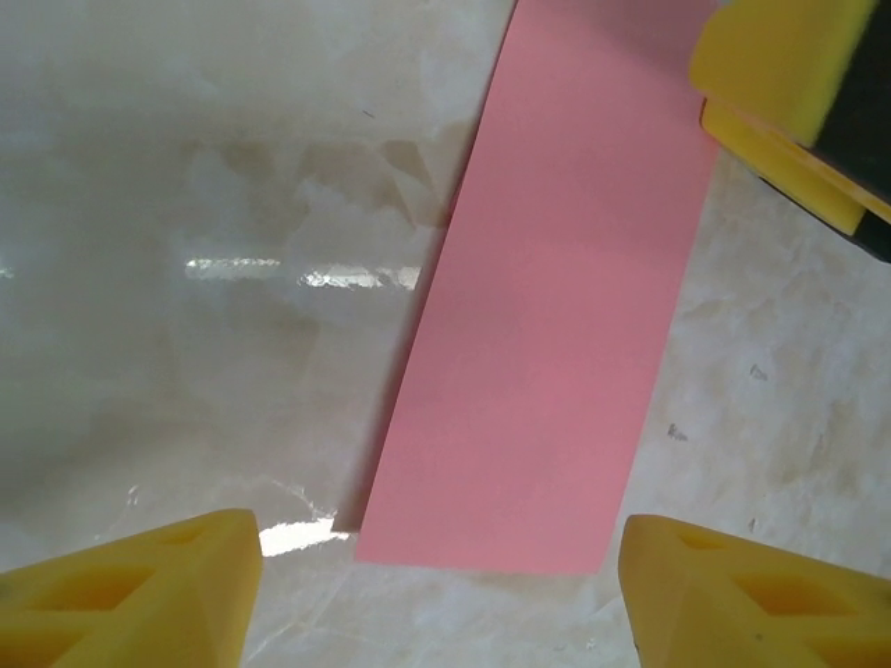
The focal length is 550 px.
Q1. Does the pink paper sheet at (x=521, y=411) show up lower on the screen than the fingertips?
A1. No.

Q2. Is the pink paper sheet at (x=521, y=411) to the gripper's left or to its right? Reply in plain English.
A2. From what I can see, right.

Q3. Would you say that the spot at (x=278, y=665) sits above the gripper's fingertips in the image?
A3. No.

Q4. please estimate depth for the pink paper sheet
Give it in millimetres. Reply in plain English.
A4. Approximately 162 mm.

